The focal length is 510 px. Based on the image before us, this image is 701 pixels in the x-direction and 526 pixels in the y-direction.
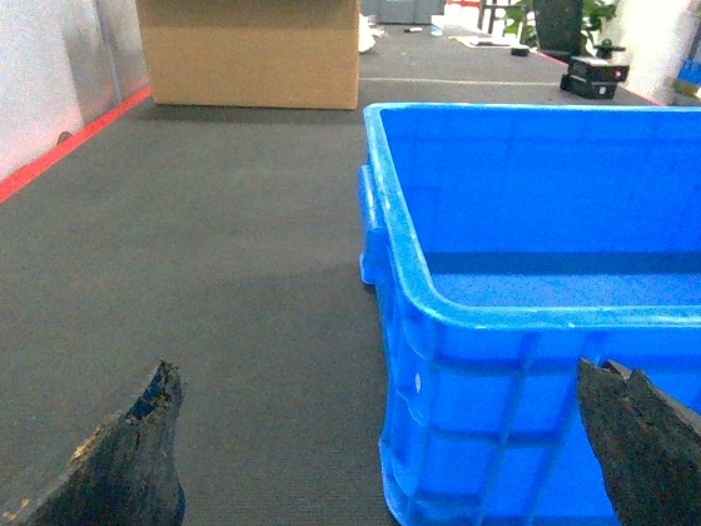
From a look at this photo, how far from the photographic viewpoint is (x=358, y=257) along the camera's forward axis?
0.567 meters

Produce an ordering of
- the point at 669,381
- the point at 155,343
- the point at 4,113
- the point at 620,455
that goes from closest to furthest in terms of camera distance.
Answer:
the point at 620,455 < the point at 669,381 < the point at 155,343 < the point at 4,113

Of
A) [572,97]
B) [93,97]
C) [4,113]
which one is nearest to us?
[4,113]

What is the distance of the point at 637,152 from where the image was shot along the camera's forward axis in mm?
492

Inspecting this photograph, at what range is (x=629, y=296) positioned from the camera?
0.492m

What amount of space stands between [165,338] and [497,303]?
30.1cm

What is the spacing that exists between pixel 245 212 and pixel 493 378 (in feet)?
1.677

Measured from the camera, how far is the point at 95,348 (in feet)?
1.413

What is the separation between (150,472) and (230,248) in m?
0.520

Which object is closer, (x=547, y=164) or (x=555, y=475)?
(x=555, y=475)

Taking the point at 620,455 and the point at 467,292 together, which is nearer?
the point at 620,455

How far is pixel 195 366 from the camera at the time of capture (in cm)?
41.4

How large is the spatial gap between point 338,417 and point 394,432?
8.6cm

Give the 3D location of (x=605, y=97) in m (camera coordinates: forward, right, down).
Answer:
(1.274, 0.636, -0.416)

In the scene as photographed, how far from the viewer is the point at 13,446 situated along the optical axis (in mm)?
344

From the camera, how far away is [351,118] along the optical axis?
1073 mm

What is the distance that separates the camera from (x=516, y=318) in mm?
203

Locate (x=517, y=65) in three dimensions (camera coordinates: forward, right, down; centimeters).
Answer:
(169.1, 55.4, -65.6)

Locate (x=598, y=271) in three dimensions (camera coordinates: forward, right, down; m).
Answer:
(0.525, 0.256, 0.009)

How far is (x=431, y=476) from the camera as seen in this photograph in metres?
0.263

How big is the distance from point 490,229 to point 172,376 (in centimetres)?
47.8

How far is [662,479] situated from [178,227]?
0.619 m

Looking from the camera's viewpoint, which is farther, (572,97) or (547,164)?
(572,97)
